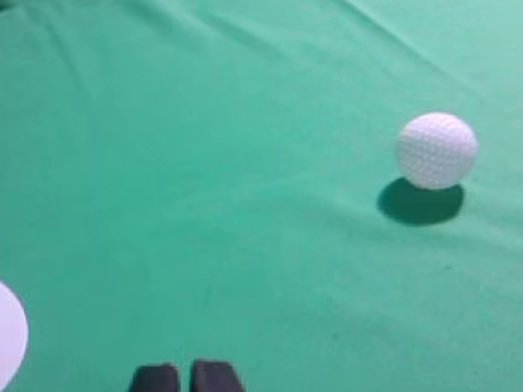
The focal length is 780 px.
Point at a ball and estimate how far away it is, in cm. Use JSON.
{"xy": [437, 146], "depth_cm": 40.2}
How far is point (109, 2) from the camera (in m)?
0.703
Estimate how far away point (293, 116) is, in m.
0.507
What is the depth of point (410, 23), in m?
0.592
